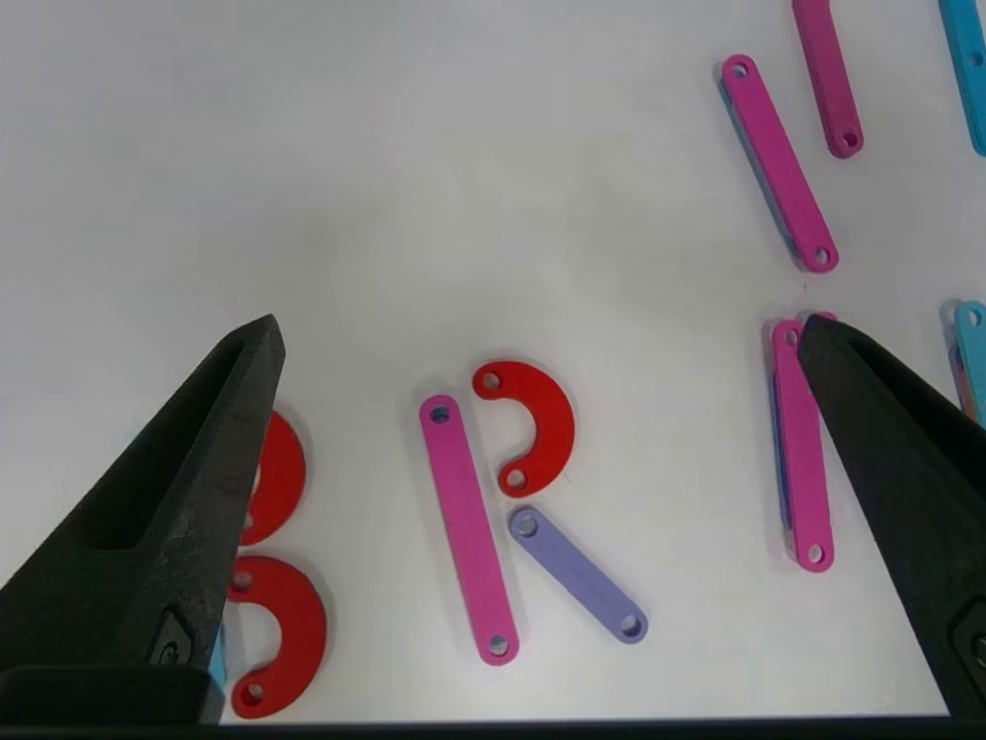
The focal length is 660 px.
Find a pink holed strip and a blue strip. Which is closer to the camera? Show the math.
Pink holed strip: pixel (795, 404), depth ≈ 34.4 cm
Blue strip: pixel (974, 70), depth ≈ 39.1 cm
Compare the depths: 34.4 < 39.1
Answer: pink holed strip
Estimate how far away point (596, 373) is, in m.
0.34
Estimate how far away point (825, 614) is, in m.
0.34
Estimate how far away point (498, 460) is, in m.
0.33
